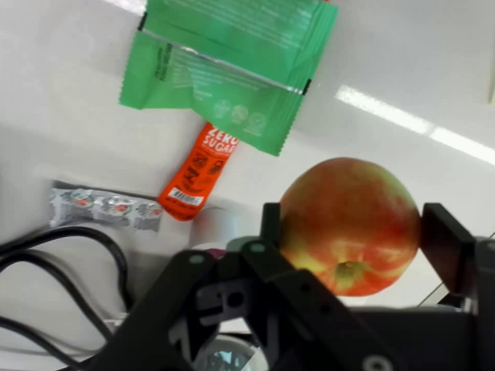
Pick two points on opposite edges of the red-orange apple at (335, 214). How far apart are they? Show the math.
Actual span ≈ 5.9 cm
Edge pixels: (292, 184), (408, 265)
Apparent span = √((408 - 292)² + (265 - 184)²) = 141 px
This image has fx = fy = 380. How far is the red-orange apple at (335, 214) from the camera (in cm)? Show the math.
Distance from the camera = focal length · actual span / apparent span = 380 · 5.9 / 141 = 15.9 cm
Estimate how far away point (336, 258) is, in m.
0.149
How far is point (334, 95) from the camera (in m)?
0.248
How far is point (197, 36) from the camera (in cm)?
18.7
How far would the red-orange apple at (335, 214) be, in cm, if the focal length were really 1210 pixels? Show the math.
Distance from the camera = focal length · actual span / apparent span = 1210 · 5.9 / 141 = 50.6 cm
